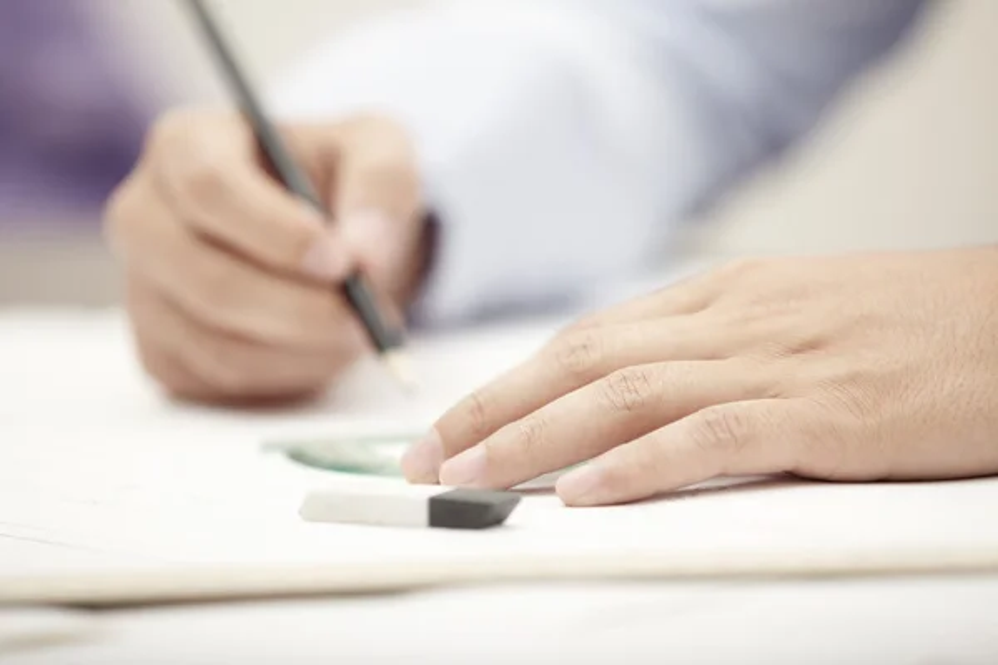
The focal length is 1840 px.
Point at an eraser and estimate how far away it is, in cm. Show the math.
Pixel: (410, 506)
Edge pixels: (301, 506), (514, 507)
Apparent size = sqrt((514 - 301)^2 + (507 - 506)^2) = 213 px
Actual size: about 5.0 cm
Depth = focal length * actual size / apparent size = 1840 * 5.0 / 213 = 43.2 cm
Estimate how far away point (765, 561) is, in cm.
39.2
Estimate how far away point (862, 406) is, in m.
0.476
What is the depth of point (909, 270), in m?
0.521
